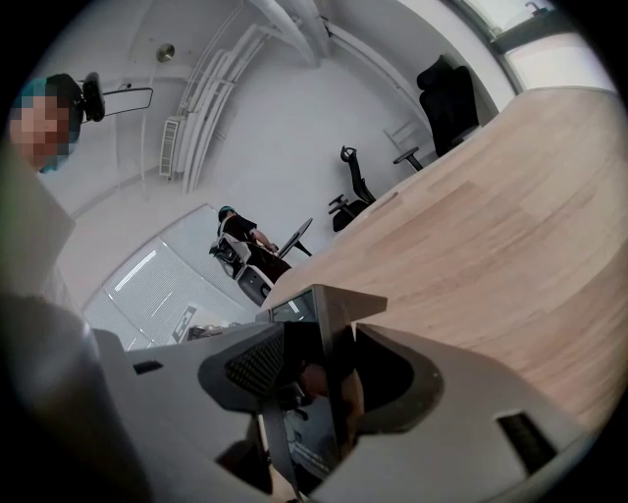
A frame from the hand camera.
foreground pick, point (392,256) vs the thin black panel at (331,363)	thin black panel at (331,363)
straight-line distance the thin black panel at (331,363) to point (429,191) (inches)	14.6
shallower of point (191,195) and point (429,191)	point (429,191)
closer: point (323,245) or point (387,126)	point (387,126)
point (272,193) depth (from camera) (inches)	89.0
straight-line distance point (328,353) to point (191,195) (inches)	132.3
